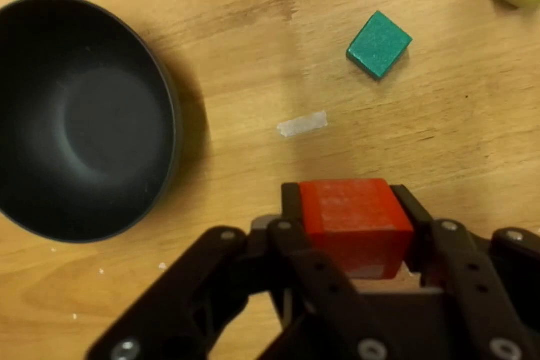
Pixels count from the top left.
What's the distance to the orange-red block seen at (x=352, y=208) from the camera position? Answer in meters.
0.140 meters.
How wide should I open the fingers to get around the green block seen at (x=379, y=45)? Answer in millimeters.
34 millimeters.
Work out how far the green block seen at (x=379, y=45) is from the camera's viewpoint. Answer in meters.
0.257 meters.
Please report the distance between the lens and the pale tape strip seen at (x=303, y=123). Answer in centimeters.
29.7 centimeters.
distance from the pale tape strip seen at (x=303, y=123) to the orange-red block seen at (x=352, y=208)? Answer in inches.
6.6 inches.
